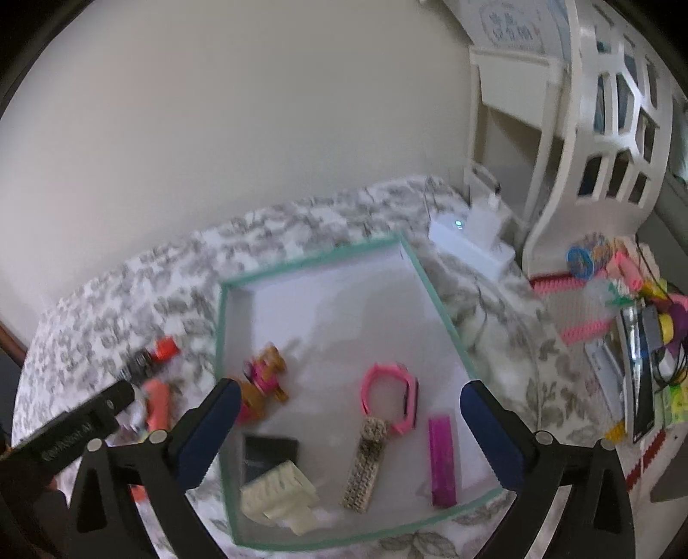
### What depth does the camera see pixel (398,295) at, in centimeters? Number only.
29.4

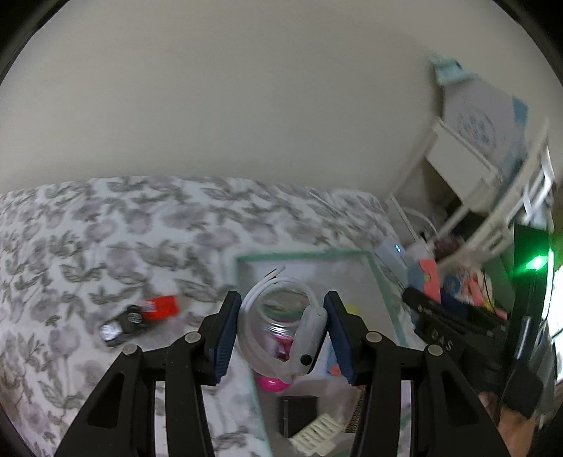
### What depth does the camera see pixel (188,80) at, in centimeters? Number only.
26.7

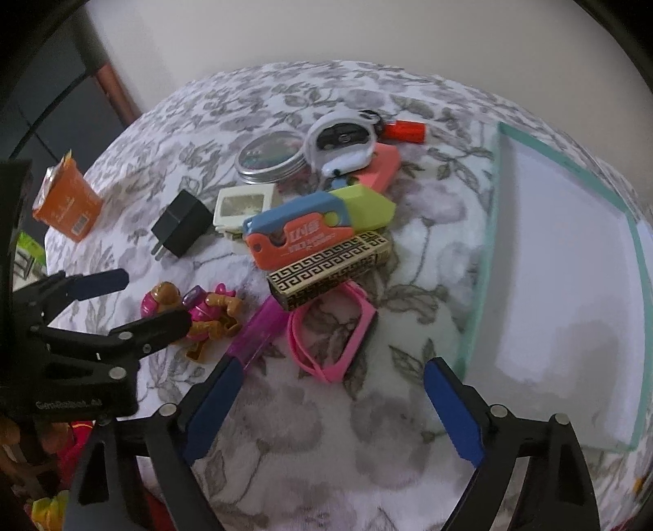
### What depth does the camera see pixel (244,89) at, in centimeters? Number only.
35.5

